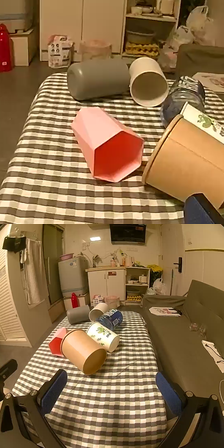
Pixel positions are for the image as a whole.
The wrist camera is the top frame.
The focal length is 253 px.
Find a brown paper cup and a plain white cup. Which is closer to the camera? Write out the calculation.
Brown paper cup: pixel (192, 162), depth ≈ 21.8 cm
Plain white cup: pixel (147, 82), depth ≈ 46.0 cm
Depths: 21.8 < 46.0
Closer to the camera: brown paper cup
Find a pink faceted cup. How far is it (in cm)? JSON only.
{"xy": [108, 146], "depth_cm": 26.1}
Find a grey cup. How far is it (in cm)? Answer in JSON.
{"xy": [98, 78], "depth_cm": 43.5}
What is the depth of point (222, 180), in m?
0.206
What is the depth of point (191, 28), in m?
1.925
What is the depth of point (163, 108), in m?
0.378
